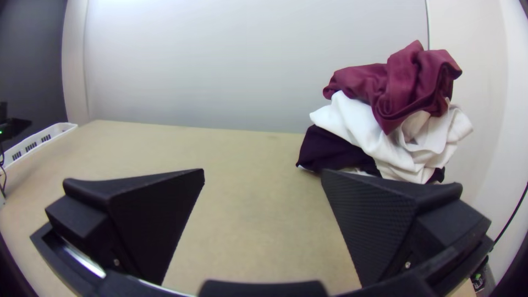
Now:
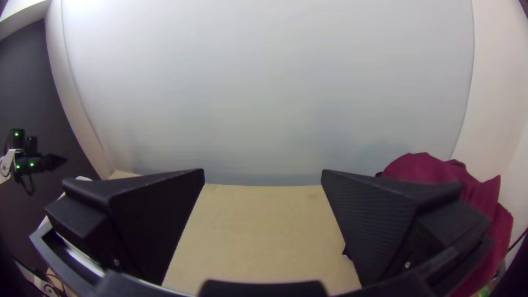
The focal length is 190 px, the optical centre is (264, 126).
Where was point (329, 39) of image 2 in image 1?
[299, 21]
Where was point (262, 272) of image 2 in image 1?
[211, 175]
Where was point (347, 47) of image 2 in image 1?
[312, 28]
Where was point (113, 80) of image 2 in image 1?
[123, 38]
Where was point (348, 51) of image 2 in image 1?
[312, 31]
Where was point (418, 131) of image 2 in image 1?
hidden
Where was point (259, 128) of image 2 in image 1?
[235, 87]
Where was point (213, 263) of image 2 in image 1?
[164, 167]
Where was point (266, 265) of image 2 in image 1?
[216, 171]
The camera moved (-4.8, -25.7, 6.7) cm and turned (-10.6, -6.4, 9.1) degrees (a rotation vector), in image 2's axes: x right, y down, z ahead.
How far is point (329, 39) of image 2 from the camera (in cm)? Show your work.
Match in image 1: (299, 21)
Lens distortion: too large to triangulate
Estimated depth ≈ 40.7 cm
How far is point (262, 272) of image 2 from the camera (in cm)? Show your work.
Match in image 1: (211, 175)
Lens distortion: too large to triangulate
Estimated depth ≈ 30.0 cm
